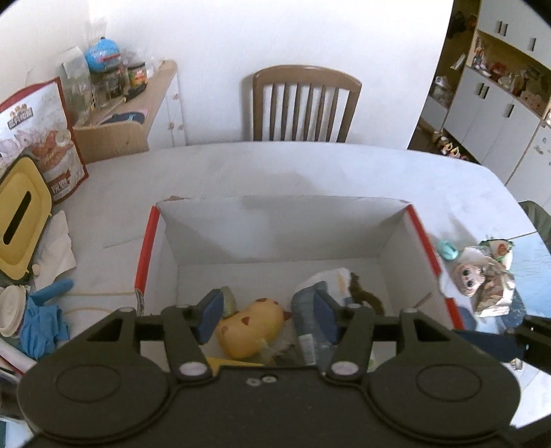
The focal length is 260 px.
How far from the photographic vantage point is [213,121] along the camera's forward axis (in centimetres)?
106.7

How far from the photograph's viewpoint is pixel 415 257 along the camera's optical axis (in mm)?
247

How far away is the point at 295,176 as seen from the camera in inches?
17.33

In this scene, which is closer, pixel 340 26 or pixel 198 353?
pixel 198 353

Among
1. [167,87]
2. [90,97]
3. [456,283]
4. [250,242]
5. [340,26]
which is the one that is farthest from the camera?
[340,26]

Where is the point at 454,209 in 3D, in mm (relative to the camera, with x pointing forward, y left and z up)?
(429, -379, 53)

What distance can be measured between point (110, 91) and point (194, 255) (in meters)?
0.690

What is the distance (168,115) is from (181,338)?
809 millimetres

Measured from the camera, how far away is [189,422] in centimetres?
4.2

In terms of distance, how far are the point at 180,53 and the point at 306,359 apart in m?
1.080

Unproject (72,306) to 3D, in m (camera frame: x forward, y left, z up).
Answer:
(0.257, 0.263, -0.095)

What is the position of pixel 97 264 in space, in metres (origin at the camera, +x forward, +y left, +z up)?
(0.302, 0.244, -0.041)

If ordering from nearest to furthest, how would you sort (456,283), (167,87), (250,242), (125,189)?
(250,242)
(456,283)
(125,189)
(167,87)

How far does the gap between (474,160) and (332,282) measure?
2645 mm

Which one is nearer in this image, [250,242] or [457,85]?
[250,242]

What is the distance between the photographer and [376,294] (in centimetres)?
30.5

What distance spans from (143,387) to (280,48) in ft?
3.710

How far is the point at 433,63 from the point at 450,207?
42.68 inches

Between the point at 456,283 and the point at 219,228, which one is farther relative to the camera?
the point at 456,283

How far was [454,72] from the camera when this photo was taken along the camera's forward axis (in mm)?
1776

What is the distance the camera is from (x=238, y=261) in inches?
12.47

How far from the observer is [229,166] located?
17.64 inches

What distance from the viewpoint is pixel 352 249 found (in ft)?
1.048
